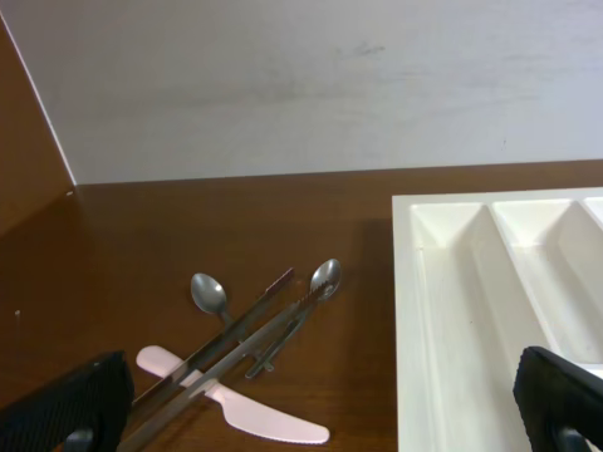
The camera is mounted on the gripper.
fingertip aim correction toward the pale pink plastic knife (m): left: 0.05, then down: 0.16
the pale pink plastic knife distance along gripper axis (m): 0.12
